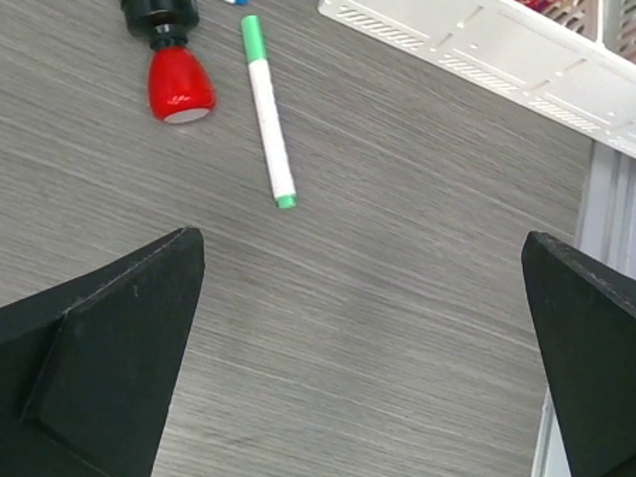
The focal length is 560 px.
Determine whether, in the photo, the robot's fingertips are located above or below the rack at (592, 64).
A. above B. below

B

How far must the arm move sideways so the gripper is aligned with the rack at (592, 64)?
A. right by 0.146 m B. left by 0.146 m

A

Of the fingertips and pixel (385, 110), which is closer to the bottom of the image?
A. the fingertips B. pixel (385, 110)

A

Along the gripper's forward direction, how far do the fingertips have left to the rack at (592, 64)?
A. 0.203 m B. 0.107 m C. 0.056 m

A

